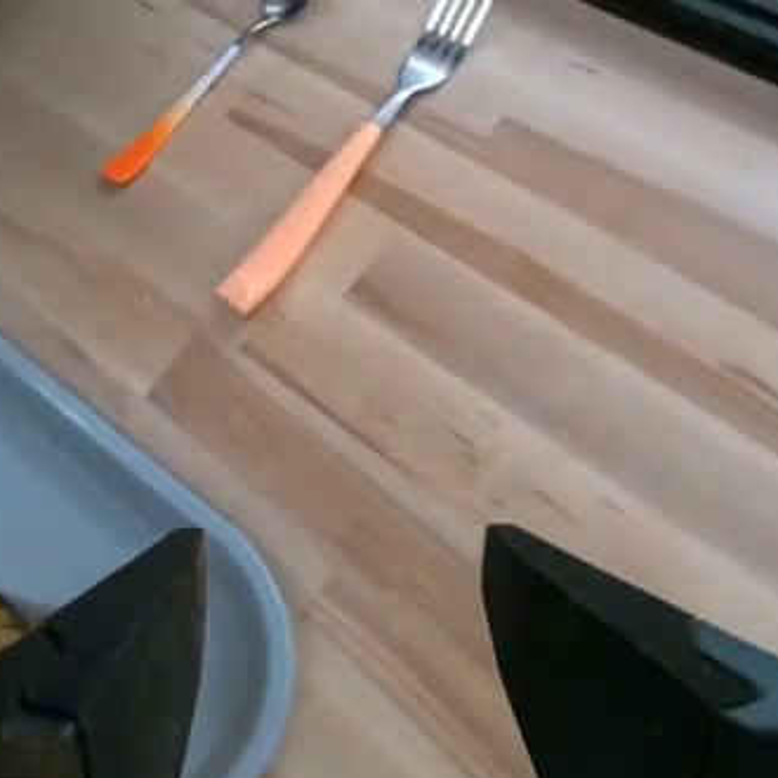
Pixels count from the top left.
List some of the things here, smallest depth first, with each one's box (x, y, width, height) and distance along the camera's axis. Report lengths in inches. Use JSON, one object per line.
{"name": "fork with orange handle", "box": [217, 0, 273, 316], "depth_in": 13.9}
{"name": "spoon with orange handle", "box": [101, 0, 205, 186], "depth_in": 15.4}

